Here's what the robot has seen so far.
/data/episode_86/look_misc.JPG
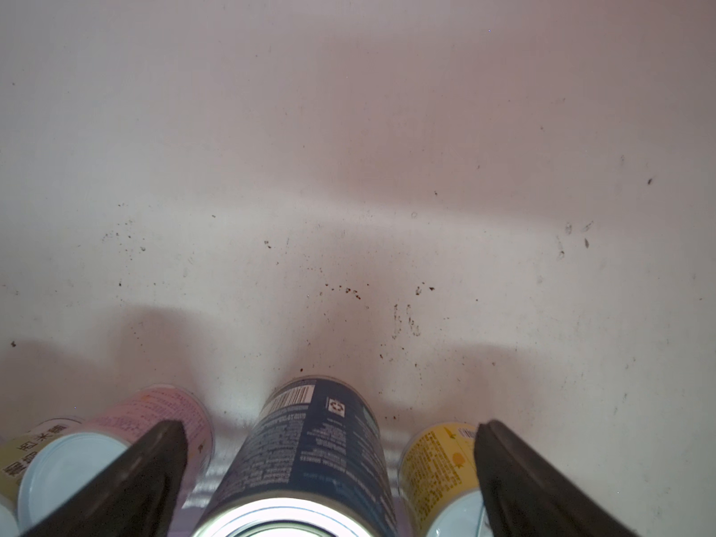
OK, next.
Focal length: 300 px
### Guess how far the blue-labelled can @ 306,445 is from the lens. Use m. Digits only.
0.127

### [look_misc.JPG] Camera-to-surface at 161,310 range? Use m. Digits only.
0.202

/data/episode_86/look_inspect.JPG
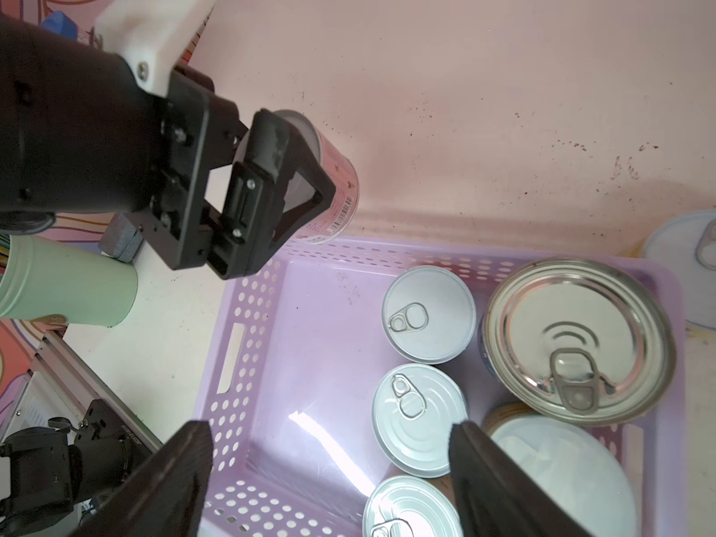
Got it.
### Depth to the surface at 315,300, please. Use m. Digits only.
0.359

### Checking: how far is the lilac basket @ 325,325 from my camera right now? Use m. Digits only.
0.347

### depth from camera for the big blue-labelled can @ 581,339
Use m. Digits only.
0.181

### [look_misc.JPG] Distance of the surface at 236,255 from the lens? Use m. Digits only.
0.203

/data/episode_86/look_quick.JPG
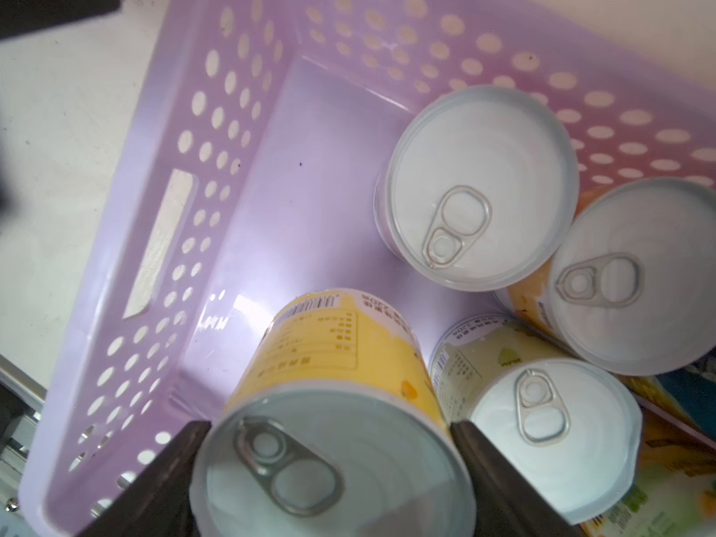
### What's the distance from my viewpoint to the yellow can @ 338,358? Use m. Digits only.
0.075

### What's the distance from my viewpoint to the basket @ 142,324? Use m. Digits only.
0.142

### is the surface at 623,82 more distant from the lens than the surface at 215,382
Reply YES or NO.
NO

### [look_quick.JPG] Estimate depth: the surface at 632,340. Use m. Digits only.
0.136

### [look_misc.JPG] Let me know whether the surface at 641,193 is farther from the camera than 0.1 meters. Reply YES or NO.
YES

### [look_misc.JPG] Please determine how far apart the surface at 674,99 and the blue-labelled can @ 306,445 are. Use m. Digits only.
0.297

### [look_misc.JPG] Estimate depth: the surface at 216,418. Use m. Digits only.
0.205

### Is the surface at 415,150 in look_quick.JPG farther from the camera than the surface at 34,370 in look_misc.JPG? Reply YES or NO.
NO

